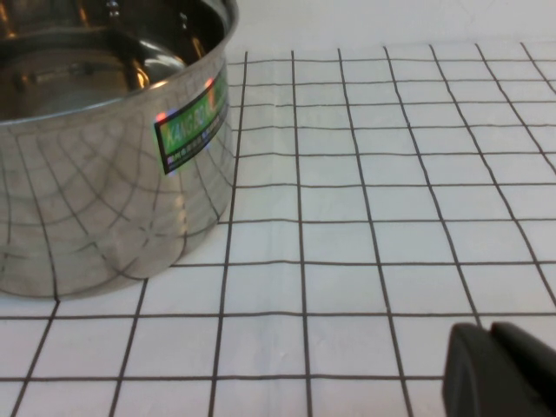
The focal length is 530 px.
> Compared with the point at (x=289, y=138), is the point at (x=535, y=53) closer to the camera?
no
> what's the real distance the point at (x=342, y=60) to the point at (x=360, y=161)
~183 millimetres
> depth of the point at (x=342, y=60)
~570 millimetres
> From this vantage point, how far off is the point at (x=540, y=42)?
~600 millimetres
> Let me check the distance from the point at (x=289, y=138) to the point at (x=479, y=248).
~184 millimetres
> What's the range from the camera to the point at (x=360, y=161)?
~435 millimetres
